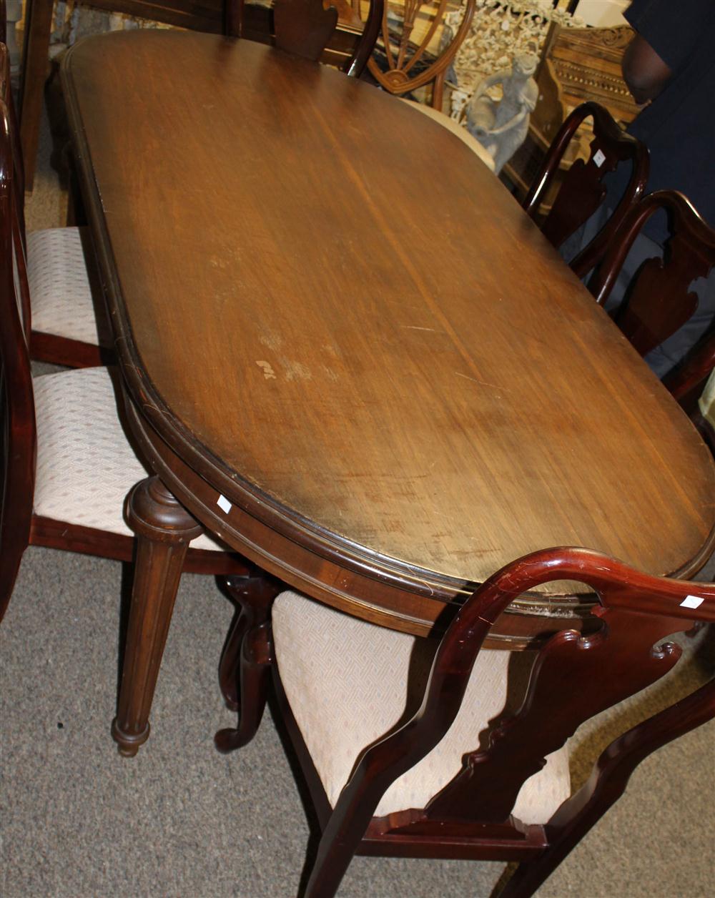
how far behind the surface at (338, 736), depth-wise, is the wooden chair at (586, 182)? I need it in metres.
0.95

Give me the depth of the chair leg at (248, 658). I need it in metres.
2.54

The surface at (58, 411): less than 3.4 m from camera? (Y/N)
Y

Report the depth value at the turned table leg foot at (149, 603). I need it in metres.
2.45

How far off is the surface at (211, 731) from whoever took this picture? I need it in metres.
2.80

